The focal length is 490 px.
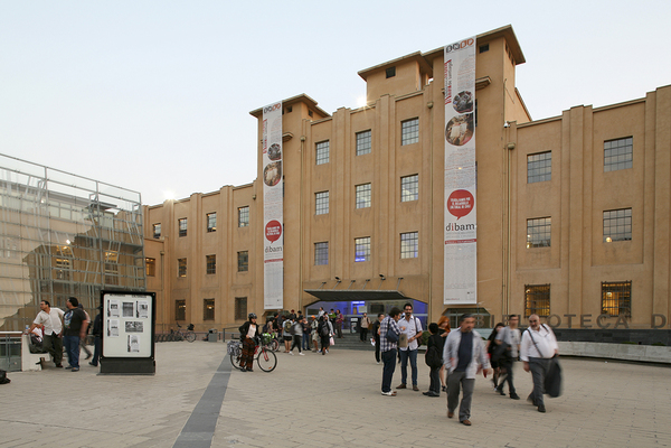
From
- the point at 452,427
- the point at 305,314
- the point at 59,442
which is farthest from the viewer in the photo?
the point at 305,314

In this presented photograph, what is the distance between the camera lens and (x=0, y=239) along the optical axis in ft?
90.7

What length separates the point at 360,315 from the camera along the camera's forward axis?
99.0ft

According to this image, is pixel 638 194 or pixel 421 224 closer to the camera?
pixel 638 194

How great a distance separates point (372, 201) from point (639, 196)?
1407cm

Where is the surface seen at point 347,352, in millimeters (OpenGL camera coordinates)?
(558, -6090, -23172)

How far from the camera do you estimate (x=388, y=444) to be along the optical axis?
6059 mm

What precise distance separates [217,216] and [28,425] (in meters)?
32.9

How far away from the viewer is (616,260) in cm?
2300

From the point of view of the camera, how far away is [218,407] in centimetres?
812

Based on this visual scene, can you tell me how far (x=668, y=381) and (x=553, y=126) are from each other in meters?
15.6

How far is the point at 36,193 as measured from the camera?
99.6 ft

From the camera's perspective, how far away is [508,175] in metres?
26.0

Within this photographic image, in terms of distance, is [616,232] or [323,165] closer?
[616,232]

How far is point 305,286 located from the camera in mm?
32406

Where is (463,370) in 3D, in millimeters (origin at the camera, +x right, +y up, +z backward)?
(1966, -2241, -7480)

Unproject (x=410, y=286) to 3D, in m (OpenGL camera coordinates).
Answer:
(4.37, -3.59, -28.20)

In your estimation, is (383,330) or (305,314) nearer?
(383,330)

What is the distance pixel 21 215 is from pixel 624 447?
32.3 m

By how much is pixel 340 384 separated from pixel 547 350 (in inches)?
192

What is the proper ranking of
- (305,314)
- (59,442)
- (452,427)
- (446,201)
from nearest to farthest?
(59,442) → (452,427) → (446,201) → (305,314)

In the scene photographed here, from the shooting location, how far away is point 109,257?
34.8 meters

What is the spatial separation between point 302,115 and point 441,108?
10618 millimetres
